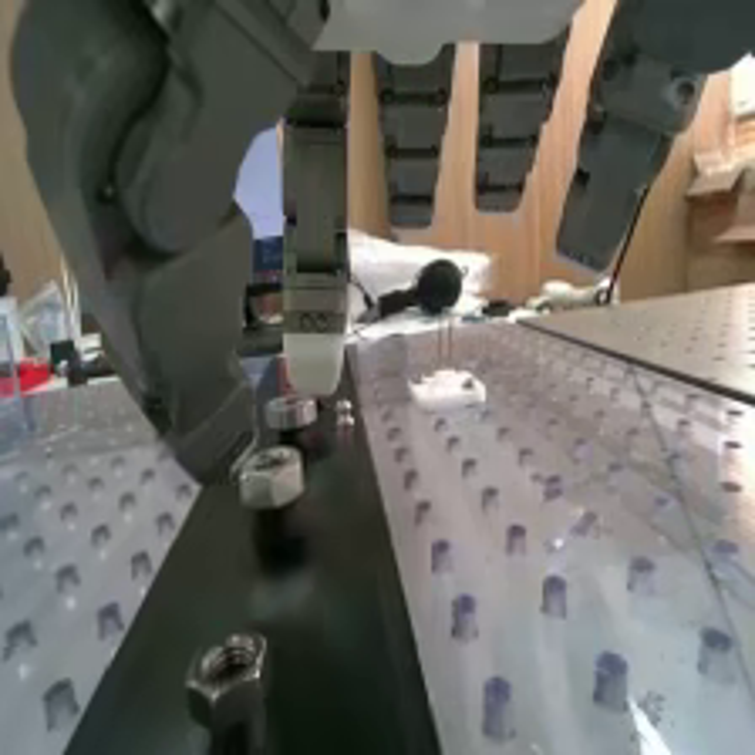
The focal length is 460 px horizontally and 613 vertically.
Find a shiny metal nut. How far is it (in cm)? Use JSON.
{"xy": [271, 476], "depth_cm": 13.8}
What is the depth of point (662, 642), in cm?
10.4
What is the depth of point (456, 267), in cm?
109.9
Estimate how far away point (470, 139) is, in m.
2.669
